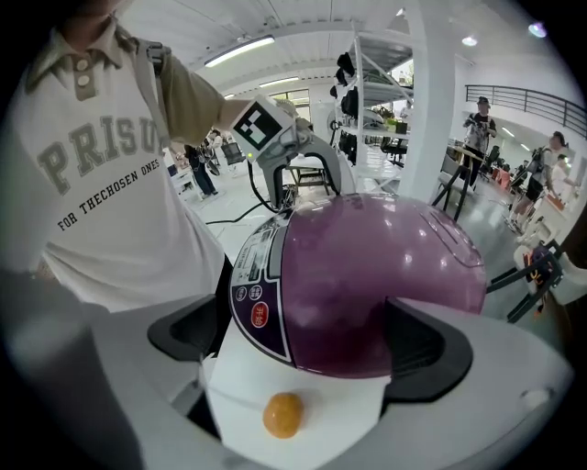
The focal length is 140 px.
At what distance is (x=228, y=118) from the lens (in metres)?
0.216

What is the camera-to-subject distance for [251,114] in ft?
0.465

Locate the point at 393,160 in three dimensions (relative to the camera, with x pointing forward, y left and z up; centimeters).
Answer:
(215.8, -181.9, 135.5)

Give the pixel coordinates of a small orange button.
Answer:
(282, 415)

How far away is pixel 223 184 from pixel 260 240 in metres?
4.036

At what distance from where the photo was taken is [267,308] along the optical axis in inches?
4.54

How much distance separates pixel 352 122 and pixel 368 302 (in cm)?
189.5

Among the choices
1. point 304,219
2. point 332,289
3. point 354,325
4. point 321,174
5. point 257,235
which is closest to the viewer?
point 354,325

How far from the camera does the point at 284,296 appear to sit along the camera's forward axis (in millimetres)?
116

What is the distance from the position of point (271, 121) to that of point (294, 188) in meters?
2.166

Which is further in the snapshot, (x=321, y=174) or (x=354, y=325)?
(x=321, y=174)

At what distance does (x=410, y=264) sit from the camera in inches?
4.02

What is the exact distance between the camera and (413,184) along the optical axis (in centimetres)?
90.5

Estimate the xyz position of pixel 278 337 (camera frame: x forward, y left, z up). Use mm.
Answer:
(96, 16, -87)

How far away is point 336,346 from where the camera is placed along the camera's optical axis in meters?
0.080

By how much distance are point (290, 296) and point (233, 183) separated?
3.977 metres

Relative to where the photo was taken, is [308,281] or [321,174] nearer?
[308,281]

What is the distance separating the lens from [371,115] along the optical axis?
1.150 meters
